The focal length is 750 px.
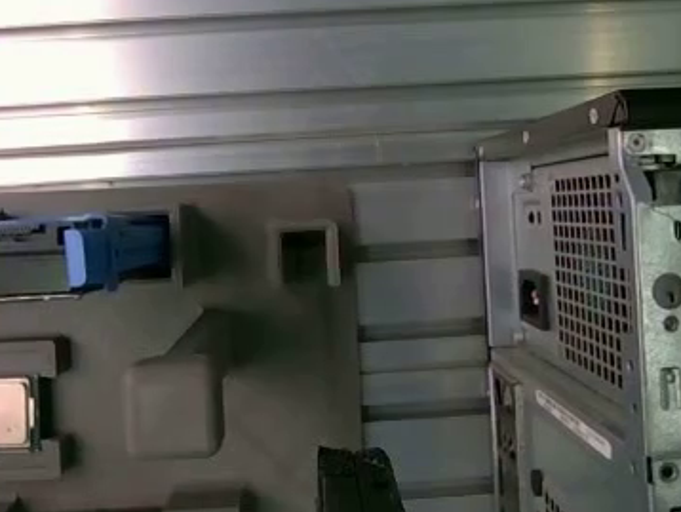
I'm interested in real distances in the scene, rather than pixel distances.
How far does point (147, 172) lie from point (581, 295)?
8.33 inches

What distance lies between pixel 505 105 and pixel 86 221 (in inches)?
9.00

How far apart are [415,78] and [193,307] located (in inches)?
6.25

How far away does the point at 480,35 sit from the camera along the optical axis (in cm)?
37.7

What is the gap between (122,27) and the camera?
366 mm

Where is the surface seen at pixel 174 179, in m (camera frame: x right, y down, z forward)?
(-0.084, -0.038, 0.374)

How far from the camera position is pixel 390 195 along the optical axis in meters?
0.379

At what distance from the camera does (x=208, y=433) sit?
23.4 cm

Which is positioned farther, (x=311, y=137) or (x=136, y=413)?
(x=311, y=137)

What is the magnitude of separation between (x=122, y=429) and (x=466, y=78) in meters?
0.243

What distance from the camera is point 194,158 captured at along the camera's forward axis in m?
0.372

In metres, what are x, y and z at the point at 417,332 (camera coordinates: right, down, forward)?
(0.038, 0.037, 0.384)

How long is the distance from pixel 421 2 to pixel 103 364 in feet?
0.786

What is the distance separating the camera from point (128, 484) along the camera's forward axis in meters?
0.373

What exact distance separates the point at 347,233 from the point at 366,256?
1.6cm

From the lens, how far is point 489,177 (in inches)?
14.59

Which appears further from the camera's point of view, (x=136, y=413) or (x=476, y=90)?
(x=476, y=90)

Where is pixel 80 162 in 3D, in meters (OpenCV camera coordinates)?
(-0.130, -0.047, 0.369)

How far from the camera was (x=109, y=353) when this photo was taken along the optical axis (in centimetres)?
36.8

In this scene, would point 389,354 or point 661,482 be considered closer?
point 661,482

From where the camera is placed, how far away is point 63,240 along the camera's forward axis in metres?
0.220
